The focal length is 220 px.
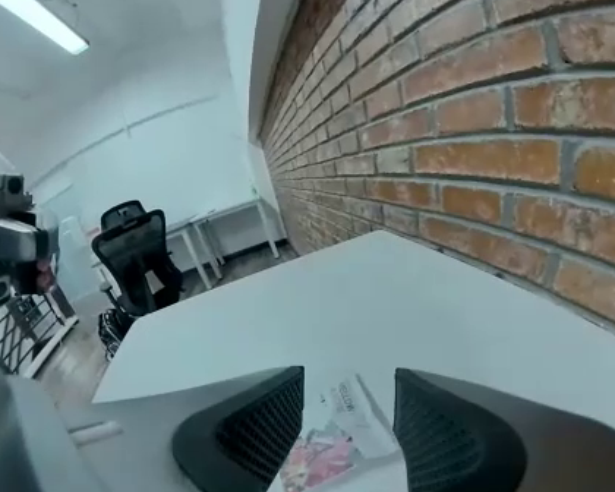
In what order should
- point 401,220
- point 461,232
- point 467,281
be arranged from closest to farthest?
point 467,281 → point 461,232 → point 401,220

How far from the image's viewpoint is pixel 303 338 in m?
0.243

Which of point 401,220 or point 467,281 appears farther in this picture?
point 401,220

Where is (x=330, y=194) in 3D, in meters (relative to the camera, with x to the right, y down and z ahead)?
(0.080, -0.191, 0.801)

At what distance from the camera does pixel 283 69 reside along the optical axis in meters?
0.868

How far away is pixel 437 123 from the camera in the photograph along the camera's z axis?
10.28 inches

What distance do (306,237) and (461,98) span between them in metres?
1.358

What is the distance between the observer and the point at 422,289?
10.22 inches

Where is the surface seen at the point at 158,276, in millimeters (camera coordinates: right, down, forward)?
(-1057, 192, 1454)

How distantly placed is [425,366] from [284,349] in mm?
152

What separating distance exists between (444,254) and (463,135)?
191 mm

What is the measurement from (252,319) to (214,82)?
122.74 inches

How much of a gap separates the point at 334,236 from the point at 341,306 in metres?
0.652

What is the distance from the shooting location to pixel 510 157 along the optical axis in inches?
6.87

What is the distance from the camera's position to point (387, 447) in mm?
111

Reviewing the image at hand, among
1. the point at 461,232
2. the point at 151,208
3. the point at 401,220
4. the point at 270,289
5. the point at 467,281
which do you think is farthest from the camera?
the point at 151,208

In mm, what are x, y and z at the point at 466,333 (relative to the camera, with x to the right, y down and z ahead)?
(157, 86, 174)

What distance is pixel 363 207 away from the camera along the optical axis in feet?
1.871

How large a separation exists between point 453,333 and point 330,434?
0.496ft

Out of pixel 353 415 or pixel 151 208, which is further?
pixel 151 208

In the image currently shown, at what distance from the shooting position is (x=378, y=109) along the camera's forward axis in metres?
0.379

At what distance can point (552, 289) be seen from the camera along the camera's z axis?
152mm

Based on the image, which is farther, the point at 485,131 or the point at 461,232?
the point at 461,232
